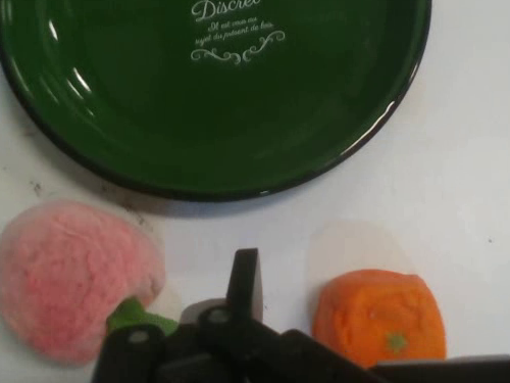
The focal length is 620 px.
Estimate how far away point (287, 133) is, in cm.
33.0
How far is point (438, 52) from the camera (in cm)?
35.1
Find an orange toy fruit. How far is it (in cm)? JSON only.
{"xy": [378, 315], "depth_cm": 26.5}
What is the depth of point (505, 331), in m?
0.32
